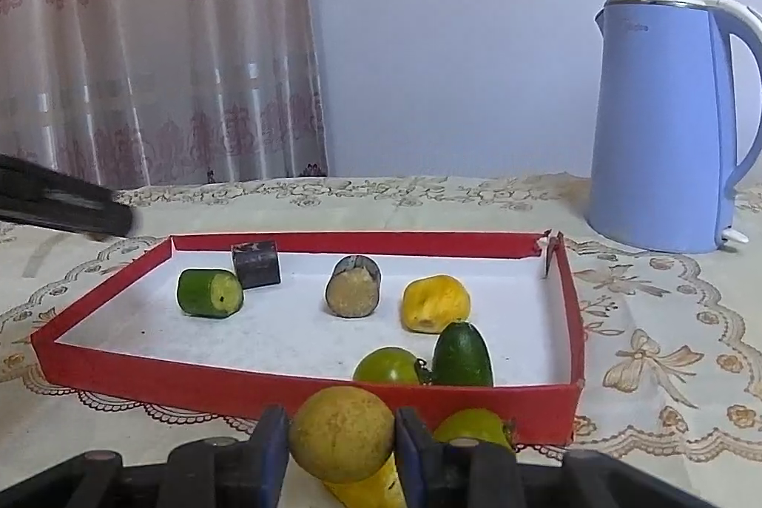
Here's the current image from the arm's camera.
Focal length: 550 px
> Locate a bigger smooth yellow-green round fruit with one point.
(342, 434)
